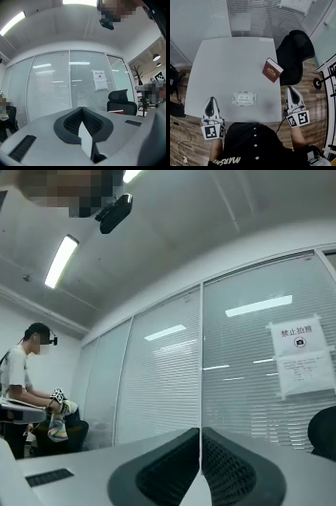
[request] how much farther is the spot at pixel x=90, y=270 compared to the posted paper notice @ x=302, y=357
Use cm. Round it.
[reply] 251
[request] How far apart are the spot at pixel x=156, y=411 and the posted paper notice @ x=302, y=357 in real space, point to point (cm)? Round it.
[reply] 116
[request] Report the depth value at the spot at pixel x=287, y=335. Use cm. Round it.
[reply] 70
